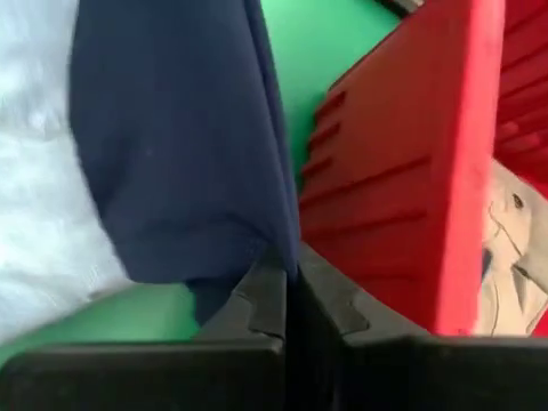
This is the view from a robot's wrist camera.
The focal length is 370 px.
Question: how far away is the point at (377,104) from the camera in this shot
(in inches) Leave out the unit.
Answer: 9.5

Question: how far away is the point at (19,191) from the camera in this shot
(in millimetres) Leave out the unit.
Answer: 211

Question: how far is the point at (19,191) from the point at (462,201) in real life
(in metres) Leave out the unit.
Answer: 0.234

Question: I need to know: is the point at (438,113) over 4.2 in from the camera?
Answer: Yes.

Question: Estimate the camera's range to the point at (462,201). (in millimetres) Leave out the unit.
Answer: 153

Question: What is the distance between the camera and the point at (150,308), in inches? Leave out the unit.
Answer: 10.9

